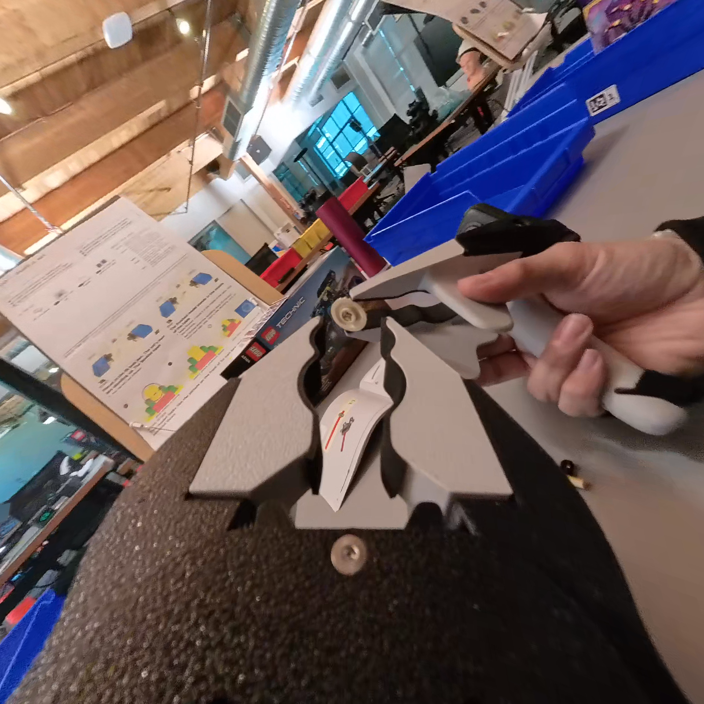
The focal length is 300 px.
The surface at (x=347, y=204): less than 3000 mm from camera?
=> yes
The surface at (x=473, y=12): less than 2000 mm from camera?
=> yes
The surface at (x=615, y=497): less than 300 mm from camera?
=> yes
